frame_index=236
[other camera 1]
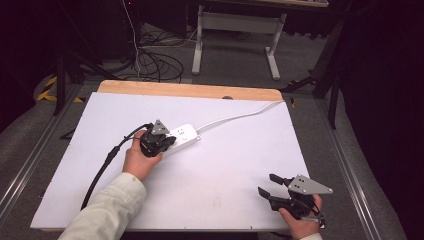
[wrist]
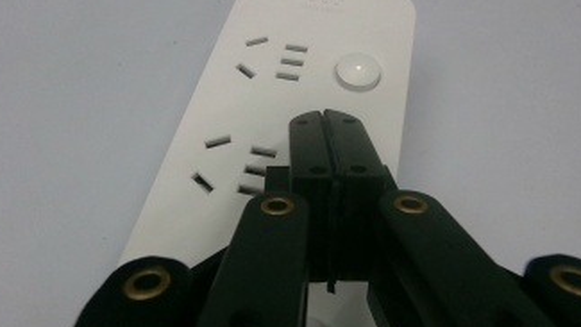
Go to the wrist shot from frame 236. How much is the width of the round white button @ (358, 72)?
A gripper closing on the round white button @ (358, 72) needs an opening of about 1.6 centimeters.
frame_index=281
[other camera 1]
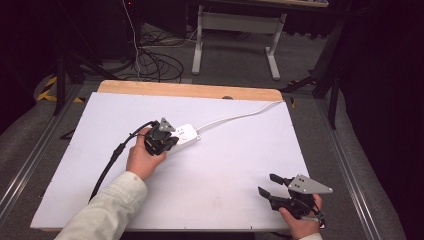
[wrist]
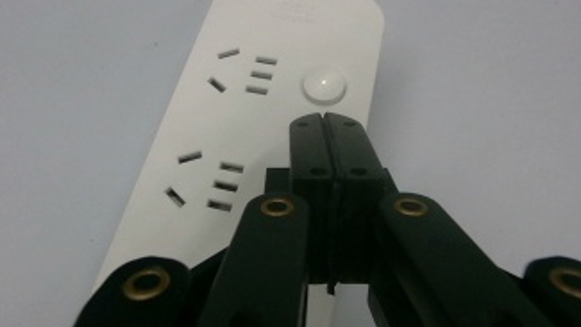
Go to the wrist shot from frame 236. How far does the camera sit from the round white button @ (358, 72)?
The round white button @ (358, 72) sits 13.0 centimeters from the camera.
